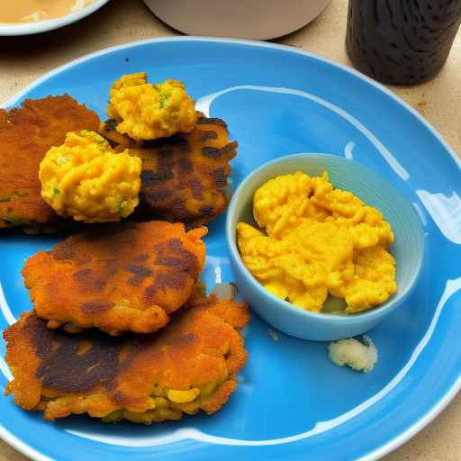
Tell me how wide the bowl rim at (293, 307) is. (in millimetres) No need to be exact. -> About 85mm
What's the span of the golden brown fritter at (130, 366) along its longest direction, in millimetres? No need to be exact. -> About 94mm
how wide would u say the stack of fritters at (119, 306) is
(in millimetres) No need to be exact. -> About 100mm
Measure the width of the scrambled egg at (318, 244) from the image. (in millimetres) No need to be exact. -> About 71mm
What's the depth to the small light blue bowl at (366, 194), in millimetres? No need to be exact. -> About 452mm
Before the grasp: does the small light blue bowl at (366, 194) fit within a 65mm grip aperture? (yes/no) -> No
